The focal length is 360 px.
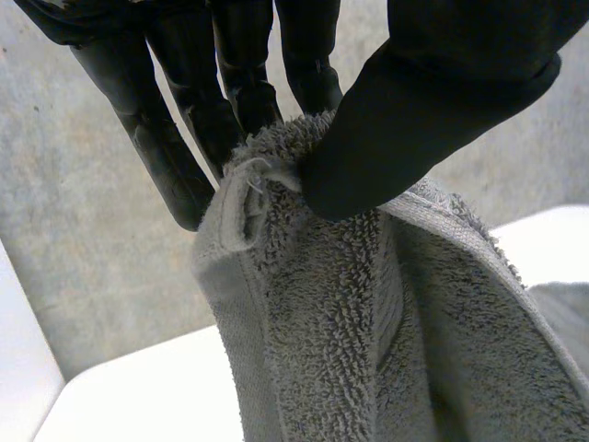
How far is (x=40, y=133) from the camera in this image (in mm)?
600

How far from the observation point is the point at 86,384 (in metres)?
0.632

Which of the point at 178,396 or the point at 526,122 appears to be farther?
the point at 526,122

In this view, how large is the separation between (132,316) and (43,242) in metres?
0.204

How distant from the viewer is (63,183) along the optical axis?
622 mm

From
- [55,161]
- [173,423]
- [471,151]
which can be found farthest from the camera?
[471,151]

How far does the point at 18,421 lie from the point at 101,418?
110mm

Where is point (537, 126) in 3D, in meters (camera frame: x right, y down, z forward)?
(0.586, -0.236, 0.868)

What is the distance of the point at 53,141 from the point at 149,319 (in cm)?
36.2

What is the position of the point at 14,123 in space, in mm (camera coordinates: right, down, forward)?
(-462, -165, 588)

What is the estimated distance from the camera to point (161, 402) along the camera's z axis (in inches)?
20.96

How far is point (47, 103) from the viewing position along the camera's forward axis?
1.953 feet

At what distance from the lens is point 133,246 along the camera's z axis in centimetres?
67.2

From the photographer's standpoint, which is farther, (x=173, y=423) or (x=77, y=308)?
(x=77, y=308)

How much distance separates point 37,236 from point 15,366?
0.699 ft

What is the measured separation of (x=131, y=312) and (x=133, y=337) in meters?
0.052

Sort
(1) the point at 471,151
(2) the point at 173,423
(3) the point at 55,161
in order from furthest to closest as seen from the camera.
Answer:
(1) the point at 471,151 > (3) the point at 55,161 > (2) the point at 173,423

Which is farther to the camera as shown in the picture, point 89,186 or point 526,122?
point 526,122

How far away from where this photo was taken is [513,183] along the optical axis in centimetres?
88.0

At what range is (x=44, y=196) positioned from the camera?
0.618 m

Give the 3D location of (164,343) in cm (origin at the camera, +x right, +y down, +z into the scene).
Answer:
(-26.0, 23.6, 71.3)

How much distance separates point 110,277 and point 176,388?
24.9 cm

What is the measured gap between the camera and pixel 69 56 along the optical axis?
1.942 ft
